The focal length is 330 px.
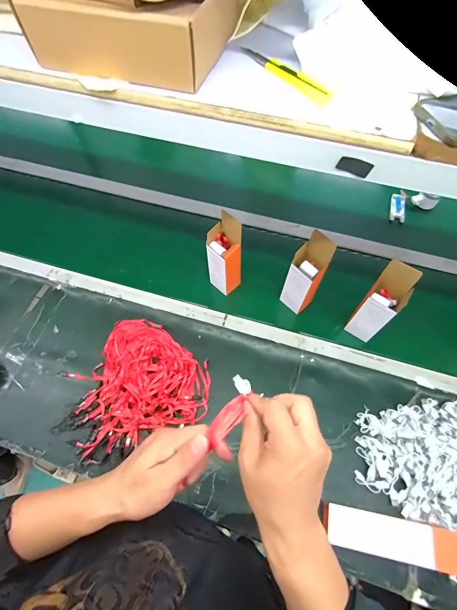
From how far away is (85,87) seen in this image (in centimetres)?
39.2

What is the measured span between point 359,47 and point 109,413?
75.7 cm

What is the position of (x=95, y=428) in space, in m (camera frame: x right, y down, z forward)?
(-0.292, 0.271, 0.715)

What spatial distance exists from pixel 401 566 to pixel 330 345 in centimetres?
44.2

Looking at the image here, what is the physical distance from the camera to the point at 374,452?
0.685 metres

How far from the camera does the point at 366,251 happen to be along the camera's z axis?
91.9 centimetres

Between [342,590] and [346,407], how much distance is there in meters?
0.485

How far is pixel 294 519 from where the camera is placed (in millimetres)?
291

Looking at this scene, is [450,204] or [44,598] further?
[450,204]

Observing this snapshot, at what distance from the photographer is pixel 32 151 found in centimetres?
141.0

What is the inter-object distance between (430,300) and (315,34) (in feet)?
2.635

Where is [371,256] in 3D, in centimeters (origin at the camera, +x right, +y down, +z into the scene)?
(39.9, -13.6, 90.9)

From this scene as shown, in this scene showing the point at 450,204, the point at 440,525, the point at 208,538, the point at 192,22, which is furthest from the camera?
the point at 450,204

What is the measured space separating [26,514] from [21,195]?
1092mm

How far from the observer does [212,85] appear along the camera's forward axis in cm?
39.2

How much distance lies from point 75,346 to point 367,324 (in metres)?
0.719

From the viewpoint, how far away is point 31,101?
441mm

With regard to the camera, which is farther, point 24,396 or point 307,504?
point 24,396

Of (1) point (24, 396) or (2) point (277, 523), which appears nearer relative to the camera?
(2) point (277, 523)

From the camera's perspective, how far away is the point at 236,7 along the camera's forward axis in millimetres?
423

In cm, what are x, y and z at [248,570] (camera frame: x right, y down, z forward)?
(2.3, 31.7, 38.9)

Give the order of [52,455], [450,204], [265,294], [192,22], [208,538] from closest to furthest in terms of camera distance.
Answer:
[192,22]
[208,538]
[52,455]
[265,294]
[450,204]

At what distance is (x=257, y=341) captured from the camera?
81.2cm
